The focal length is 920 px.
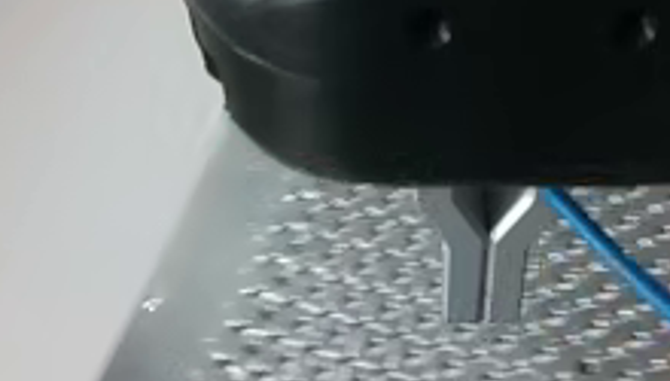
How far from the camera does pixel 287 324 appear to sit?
467mm

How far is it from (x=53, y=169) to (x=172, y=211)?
3.60 inches

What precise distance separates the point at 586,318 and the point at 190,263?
0.209 m

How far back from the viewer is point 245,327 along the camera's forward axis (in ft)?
1.550

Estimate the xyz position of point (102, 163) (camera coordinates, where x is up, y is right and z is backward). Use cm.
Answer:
(1.6, -14.0, -57.7)

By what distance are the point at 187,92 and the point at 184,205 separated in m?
0.101

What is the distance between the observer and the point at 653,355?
414 millimetres

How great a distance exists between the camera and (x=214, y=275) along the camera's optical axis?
1.616ft

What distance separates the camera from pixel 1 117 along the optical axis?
0.620 m

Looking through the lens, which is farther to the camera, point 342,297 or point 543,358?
point 342,297

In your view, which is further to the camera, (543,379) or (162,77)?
(162,77)

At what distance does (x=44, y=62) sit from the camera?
0.640 metres

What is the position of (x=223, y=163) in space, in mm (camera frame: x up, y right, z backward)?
(15, -62, -530)

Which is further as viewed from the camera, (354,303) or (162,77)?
(162,77)

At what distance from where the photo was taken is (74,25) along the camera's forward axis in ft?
2.145

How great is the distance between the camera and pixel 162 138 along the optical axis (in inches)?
22.72

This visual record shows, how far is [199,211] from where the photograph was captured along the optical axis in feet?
1.694

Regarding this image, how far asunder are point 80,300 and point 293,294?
127 millimetres

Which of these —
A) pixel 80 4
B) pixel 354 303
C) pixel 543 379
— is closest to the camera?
pixel 543 379

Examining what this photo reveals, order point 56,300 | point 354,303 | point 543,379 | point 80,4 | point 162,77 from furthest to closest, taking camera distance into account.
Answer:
1. point 80,4
2. point 162,77
3. point 56,300
4. point 354,303
5. point 543,379

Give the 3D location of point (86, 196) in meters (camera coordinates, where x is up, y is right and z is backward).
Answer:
(-0.004, -0.146, -0.564)

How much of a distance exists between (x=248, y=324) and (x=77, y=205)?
0.150 m

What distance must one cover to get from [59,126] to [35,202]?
0.058 metres
